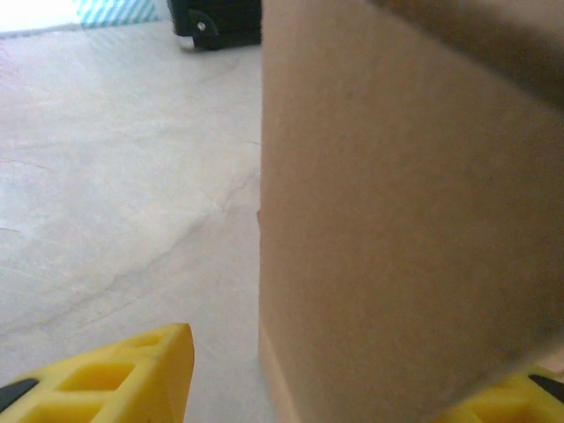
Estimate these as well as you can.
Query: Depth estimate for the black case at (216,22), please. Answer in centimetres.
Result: 32.6 centimetres
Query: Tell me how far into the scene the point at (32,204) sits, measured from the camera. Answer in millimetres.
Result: 214 millimetres
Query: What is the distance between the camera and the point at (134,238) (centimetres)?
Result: 19.9 centimetres
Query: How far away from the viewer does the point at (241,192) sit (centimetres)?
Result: 22.4 centimetres
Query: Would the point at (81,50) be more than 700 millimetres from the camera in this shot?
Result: nope
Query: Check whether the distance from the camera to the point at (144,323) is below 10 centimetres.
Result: nope
